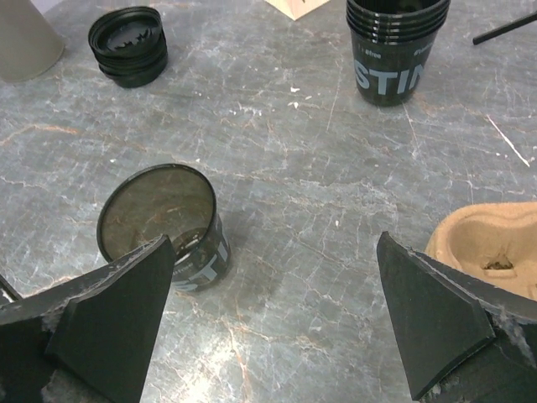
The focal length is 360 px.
I need to move sideways to line up with the cup at (160, 203), and the move is 9.5 cm to the left.
Along the tool axis, the cup at (160, 203) sits beyond the tool tip by 10.6 cm.
